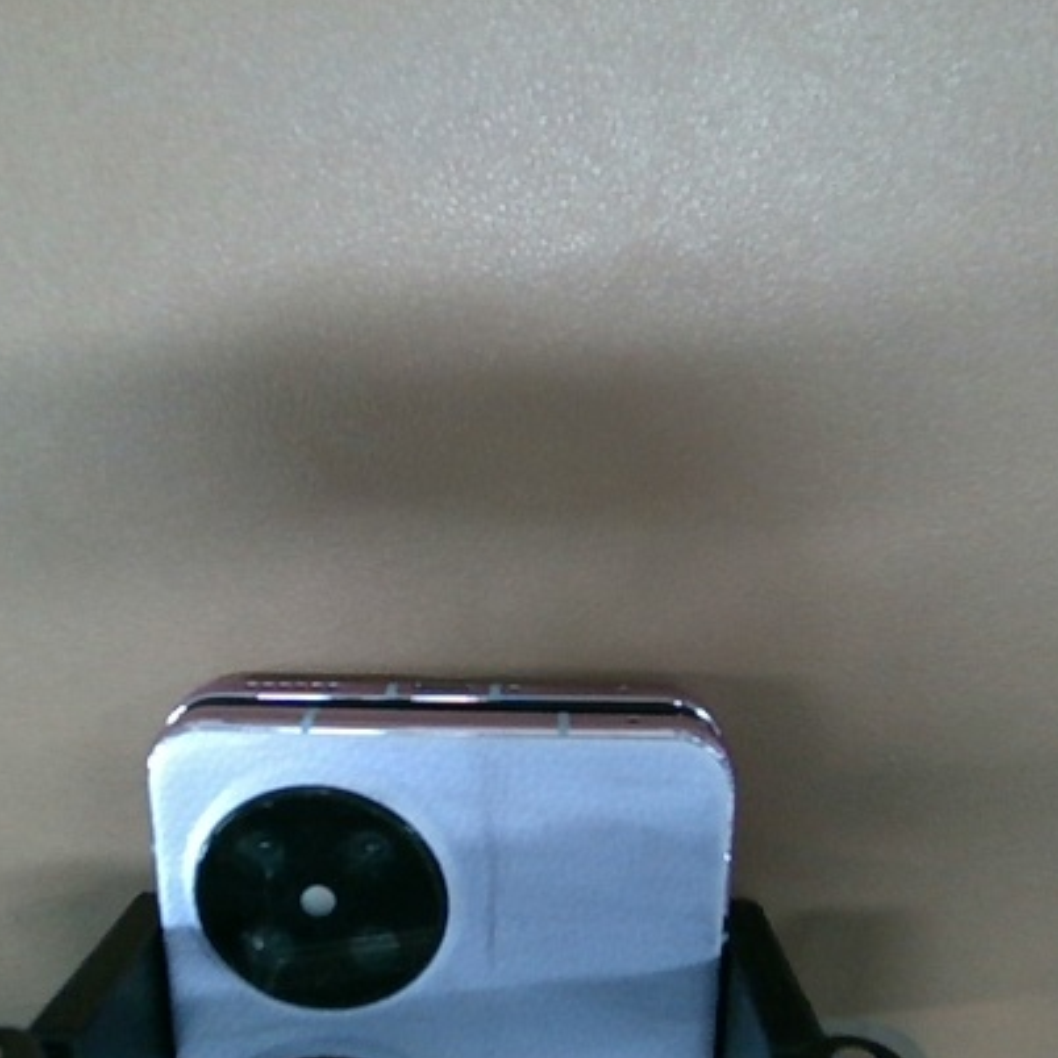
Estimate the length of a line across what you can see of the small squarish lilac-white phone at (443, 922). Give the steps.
Physical size ≈ 7.2 cm
Opposite edges: (164, 922), (722, 922)
Size in pixels = 722 - 164 = 558 px
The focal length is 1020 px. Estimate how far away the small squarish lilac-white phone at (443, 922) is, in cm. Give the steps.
Distance from the camera = focal length * physical size / size in pixels = 1020 * 7.2 / 558 = 13.2 cm
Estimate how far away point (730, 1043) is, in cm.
13.2
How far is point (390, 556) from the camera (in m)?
0.14
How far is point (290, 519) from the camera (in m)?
0.14
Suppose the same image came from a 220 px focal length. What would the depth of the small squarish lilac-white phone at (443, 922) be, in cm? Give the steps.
Distance from the camera = focal length * physical size / size in pixels = 220 * 7.2 / 558 = 2.8 cm
